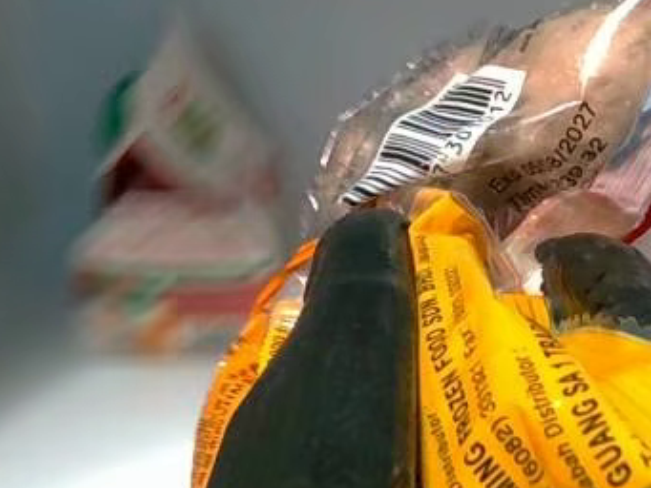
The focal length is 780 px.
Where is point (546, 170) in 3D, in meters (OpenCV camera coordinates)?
(0.032, -0.010, 0.107)

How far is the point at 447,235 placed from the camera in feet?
0.294

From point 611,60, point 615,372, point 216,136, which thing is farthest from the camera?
point 216,136

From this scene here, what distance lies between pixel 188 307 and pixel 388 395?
0.204 m

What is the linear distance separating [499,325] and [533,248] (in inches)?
1.48

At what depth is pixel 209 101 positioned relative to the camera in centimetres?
25.3

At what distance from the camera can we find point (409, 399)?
0.207 ft

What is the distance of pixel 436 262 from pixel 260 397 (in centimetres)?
2.7

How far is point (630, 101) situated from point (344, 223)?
0.142ft

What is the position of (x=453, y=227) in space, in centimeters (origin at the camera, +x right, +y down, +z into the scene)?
(1.6, -0.2, 9.4)

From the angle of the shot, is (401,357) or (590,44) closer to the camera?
(401,357)

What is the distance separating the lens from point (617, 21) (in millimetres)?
99

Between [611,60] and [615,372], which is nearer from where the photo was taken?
[615,372]

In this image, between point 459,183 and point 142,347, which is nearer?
point 459,183

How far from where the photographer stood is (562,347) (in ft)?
0.207

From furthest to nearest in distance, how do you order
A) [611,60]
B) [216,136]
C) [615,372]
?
[216,136] → [611,60] → [615,372]

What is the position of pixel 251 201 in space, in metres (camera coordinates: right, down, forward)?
(-0.023, -0.014, 0.248)

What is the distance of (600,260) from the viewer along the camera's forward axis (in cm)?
8.4

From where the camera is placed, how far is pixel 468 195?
114mm

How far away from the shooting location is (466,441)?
2.43 inches

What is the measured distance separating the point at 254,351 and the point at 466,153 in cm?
4.4

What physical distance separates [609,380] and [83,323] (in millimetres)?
223

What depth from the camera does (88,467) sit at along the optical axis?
221 millimetres
